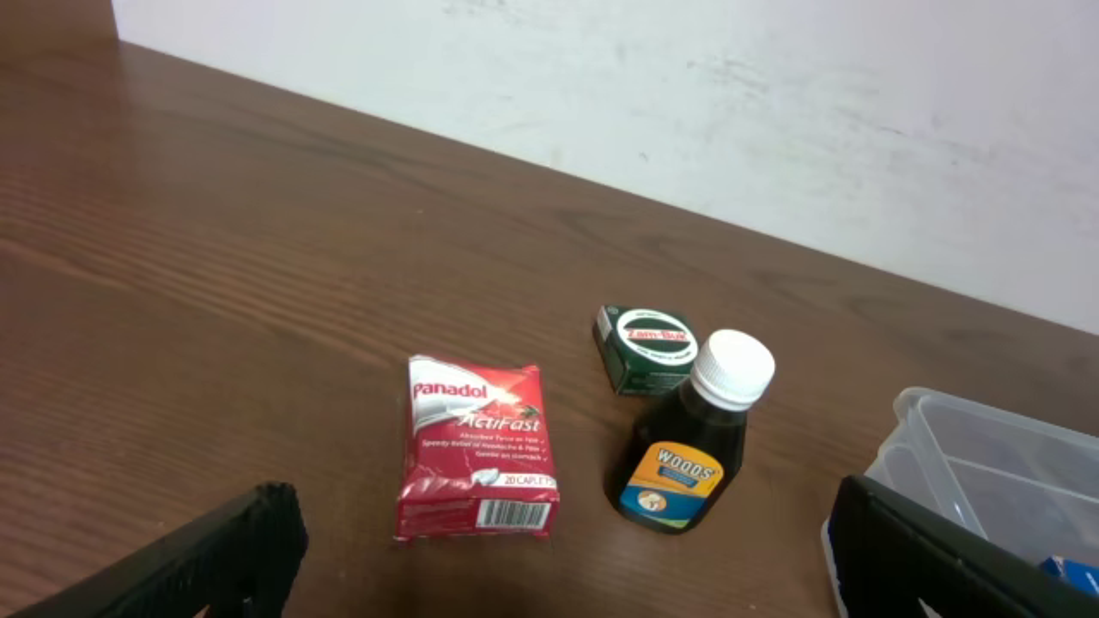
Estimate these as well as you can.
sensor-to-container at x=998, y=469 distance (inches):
10
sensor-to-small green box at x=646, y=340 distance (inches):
14
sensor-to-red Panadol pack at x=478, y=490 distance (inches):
9
